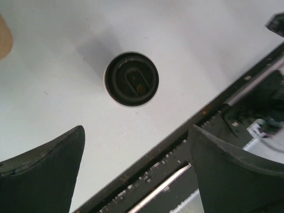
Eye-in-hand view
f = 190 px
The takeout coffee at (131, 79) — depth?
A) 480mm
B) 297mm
B
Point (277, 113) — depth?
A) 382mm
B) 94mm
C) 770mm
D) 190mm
A
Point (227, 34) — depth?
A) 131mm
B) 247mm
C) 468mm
C
